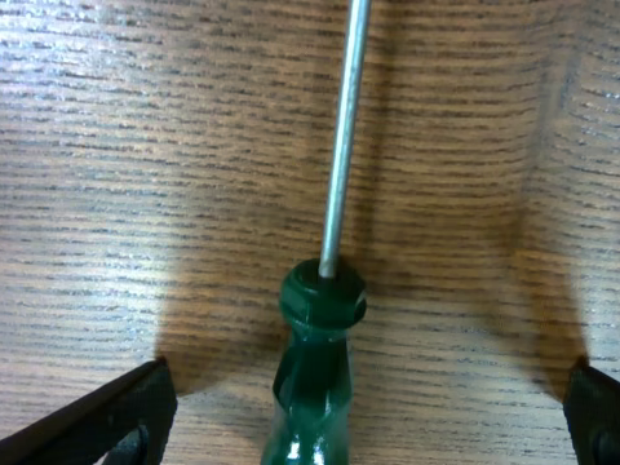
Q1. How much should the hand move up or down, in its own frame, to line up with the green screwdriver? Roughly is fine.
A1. 0.03 m up.

